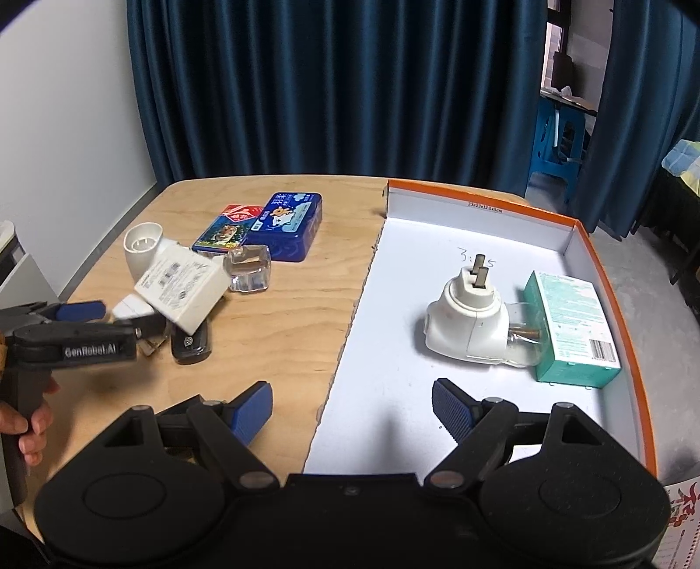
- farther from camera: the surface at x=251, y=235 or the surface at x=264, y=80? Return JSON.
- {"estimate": "surface at x=264, y=80"}
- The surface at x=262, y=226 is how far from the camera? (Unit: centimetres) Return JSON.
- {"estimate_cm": 29.5}
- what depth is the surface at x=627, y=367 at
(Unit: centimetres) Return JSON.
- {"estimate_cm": 17.4}
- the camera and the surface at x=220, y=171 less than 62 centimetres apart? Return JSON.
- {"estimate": false}
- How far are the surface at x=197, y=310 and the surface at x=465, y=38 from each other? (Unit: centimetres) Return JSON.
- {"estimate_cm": 99.1}
